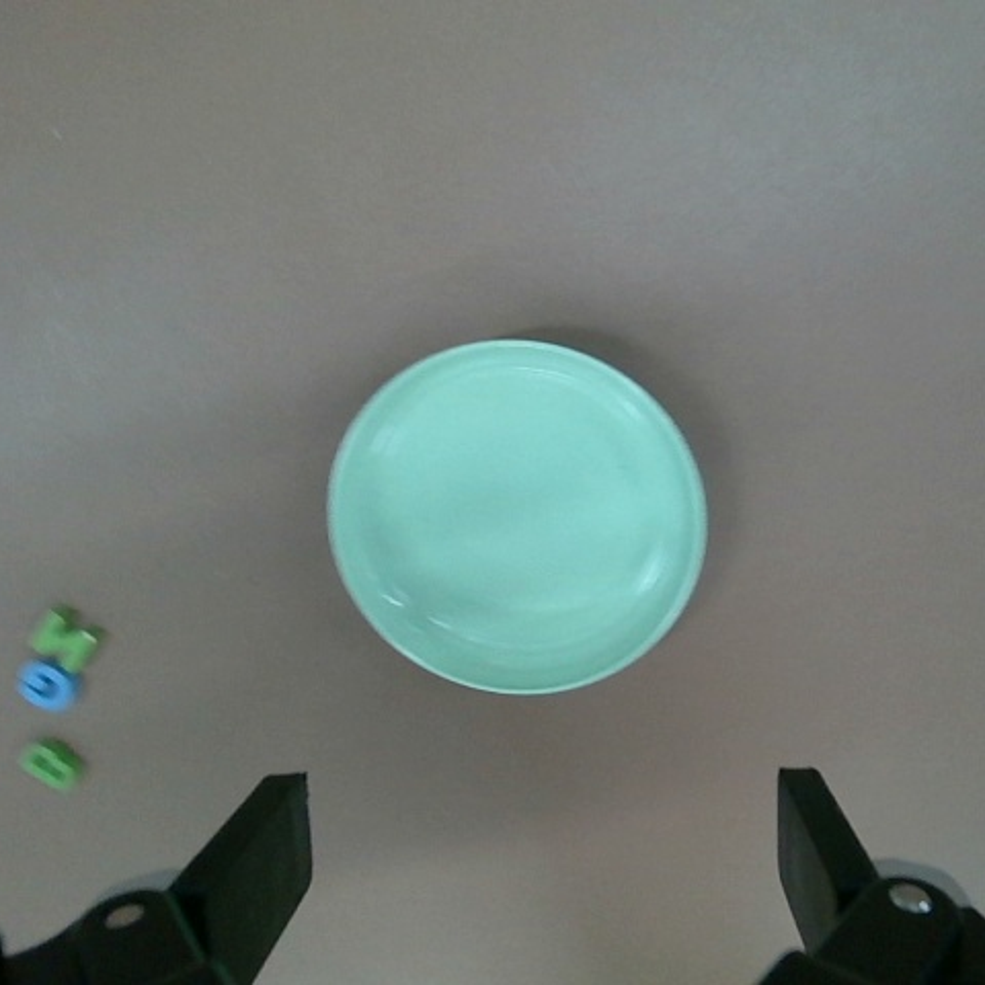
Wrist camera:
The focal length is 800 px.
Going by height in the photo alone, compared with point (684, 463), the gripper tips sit lower.
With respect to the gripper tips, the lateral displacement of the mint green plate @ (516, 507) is 3.1 centimetres left.
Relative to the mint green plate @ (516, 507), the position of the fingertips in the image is lower.
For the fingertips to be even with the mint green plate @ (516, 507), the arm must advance 28.2 centimetres.
